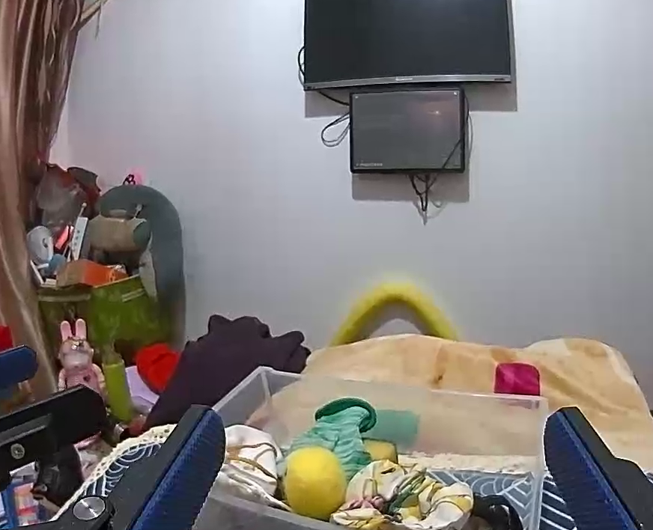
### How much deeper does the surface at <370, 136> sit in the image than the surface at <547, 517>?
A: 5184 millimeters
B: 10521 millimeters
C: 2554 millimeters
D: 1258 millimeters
D

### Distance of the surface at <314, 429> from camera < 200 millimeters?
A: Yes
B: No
B

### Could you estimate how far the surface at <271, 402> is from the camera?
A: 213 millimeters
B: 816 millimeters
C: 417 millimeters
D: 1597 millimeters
C

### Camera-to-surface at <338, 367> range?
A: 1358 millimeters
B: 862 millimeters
B

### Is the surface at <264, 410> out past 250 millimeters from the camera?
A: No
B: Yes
B

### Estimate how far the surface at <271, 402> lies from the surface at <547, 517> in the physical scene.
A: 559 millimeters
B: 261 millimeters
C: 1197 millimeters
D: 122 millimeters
B

